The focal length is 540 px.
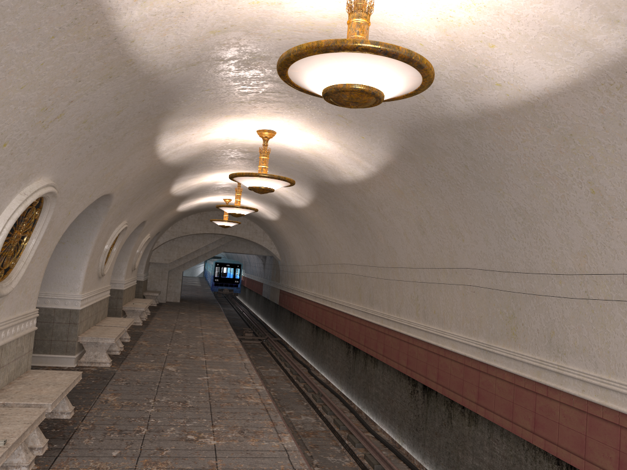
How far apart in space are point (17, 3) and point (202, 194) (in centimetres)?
1326

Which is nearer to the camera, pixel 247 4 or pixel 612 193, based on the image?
pixel 247 4

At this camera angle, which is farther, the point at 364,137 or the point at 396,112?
the point at 364,137

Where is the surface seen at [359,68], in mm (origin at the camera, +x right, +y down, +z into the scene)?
(271, -973, 3179)

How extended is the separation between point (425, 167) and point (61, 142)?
165 inches

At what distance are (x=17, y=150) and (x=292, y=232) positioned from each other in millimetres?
13605

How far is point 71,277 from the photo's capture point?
30.4 ft

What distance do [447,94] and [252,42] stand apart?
6.13ft

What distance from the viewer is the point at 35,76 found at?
349 centimetres

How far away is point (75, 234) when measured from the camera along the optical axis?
9103mm

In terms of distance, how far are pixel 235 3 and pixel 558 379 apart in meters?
4.70

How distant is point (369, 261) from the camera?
11294mm

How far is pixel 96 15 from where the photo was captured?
3330mm

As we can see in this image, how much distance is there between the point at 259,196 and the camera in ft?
51.2

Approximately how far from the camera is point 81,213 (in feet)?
29.0

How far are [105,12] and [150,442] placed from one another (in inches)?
173

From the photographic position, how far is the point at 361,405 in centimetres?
1188

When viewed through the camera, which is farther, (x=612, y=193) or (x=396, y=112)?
(x=396, y=112)

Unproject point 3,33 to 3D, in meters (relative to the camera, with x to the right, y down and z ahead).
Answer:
(-1.63, -1.06, 2.86)

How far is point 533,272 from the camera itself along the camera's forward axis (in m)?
5.89

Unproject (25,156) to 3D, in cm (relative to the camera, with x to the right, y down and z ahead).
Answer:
(-230, -63, 434)

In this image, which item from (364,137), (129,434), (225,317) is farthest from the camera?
(225,317)

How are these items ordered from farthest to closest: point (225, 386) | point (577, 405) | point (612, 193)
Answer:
point (225, 386)
point (577, 405)
point (612, 193)
